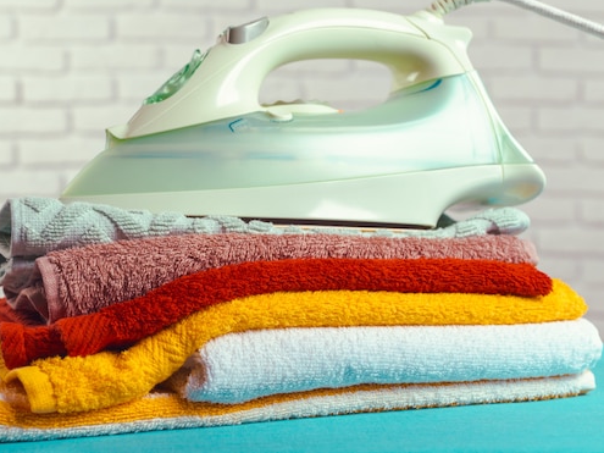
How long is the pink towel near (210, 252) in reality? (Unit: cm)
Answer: 30.0
